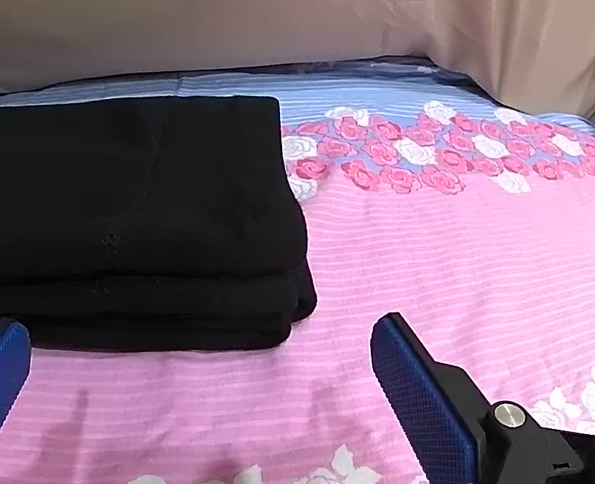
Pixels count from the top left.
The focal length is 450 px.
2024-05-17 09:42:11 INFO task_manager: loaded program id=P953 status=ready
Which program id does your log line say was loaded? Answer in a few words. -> Program P953
Which is at less depth: the sheet at column 492, row 257 or point column 522, row 205? -> the sheet at column 492, row 257
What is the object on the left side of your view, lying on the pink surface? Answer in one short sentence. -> It is a folded black piece of cloth, possibly a garment.
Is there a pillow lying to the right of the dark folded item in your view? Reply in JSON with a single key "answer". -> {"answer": "no"}
How far does point column 332, row 301 lie from the point of view of this shot? -> 23.3 centimeters
What depth does the camera see point column 186, row 280 at? -> 17.6 centimeters
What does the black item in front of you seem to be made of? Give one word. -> Fabric
Give me the depth of point column 259, row 180. -> 21.7 centimeters
